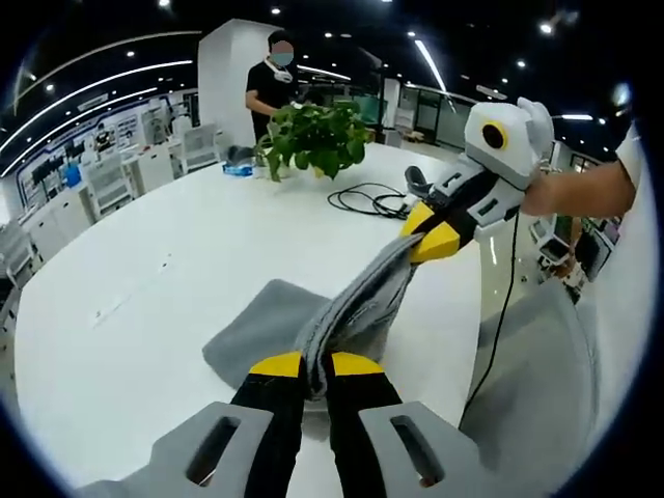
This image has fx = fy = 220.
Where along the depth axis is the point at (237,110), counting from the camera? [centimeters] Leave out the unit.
224.7
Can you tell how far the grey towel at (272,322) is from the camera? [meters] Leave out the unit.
0.289
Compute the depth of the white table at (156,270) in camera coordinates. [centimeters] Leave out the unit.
37.2
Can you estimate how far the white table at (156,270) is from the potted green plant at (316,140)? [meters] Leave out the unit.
0.543
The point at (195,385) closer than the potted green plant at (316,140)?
Yes
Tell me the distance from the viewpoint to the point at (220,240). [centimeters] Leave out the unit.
46.6
